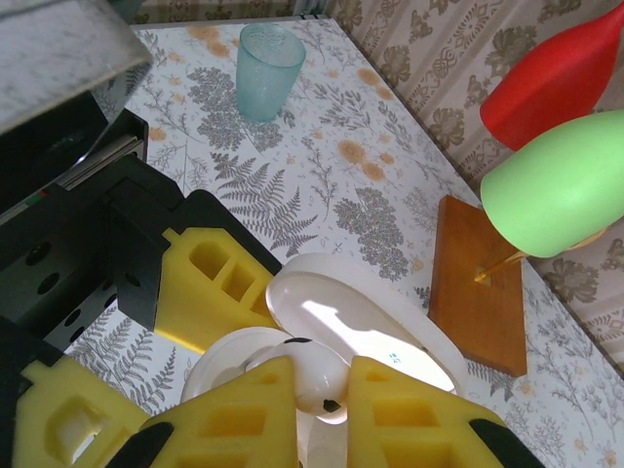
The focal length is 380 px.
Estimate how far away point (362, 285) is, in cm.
8.7
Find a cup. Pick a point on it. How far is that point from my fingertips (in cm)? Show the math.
Where the fingertips would meet: pixel (319, 378), depth ≈ 9.3 cm
Cup: pixel (268, 63), depth ≈ 41.3 cm
Forward = object depth - fingertip depth = 41.3 - 9.3 = 32.0 cm
Right of the fingertips ≈ -5.2 cm
Down from the fingertips ≈ -22.1 cm
Straight-line distance = √(forward² + right² + down²) = √(32.0² + (-5.2)² + (-22.1)²) = 39.2 cm
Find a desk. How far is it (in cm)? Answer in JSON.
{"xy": [331, 146], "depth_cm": 52.3}
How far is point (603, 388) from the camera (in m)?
0.471
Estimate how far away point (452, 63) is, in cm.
55.6
